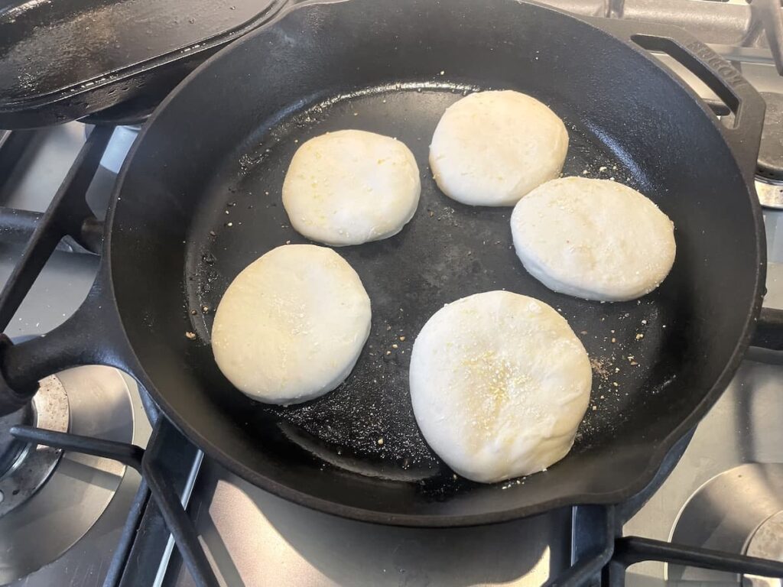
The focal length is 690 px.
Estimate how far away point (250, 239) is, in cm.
40.0
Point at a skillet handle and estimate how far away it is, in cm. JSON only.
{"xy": [709, 76], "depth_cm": 36.0}
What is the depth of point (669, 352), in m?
0.357
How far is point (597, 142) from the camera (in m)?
0.422
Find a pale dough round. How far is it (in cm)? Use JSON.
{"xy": [498, 385], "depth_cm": 33.1}
